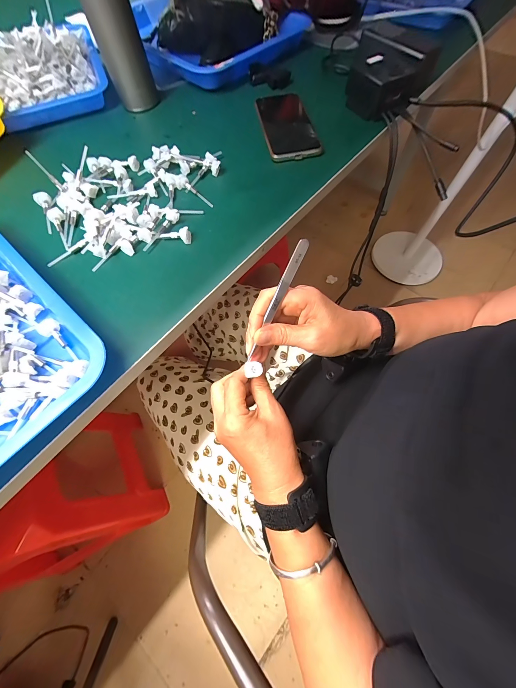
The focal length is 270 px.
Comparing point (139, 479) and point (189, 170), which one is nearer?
point (189, 170)

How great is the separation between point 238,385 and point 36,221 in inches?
14.49

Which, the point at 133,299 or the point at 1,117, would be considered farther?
the point at 1,117

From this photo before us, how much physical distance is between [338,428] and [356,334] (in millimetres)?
123

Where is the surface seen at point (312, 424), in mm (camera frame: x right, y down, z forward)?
(69, 101, 333)

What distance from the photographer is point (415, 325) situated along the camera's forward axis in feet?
1.013

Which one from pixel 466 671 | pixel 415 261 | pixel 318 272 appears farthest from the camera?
pixel 318 272

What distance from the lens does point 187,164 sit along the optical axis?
38.0cm

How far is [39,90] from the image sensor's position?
45.4 cm

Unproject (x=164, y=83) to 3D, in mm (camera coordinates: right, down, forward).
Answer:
(-176, -492, 501)

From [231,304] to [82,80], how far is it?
47.4 centimetres

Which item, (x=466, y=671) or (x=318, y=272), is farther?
(x=318, y=272)

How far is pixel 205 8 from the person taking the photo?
17.28 inches

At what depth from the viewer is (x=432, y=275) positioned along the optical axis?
1.142 metres

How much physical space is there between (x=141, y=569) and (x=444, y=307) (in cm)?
104.7

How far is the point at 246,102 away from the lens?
1.492 ft

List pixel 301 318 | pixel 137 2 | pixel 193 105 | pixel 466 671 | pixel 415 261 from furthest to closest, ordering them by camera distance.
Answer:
pixel 415 261 > pixel 137 2 > pixel 193 105 > pixel 301 318 > pixel 466 671

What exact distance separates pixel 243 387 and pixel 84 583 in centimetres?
99.7

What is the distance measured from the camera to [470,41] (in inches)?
20.83

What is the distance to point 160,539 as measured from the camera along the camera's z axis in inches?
33.29

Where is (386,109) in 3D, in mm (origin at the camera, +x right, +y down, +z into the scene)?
(198, -360, 409)

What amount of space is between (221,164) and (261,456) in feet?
1.308

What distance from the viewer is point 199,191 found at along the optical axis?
1.217 feet
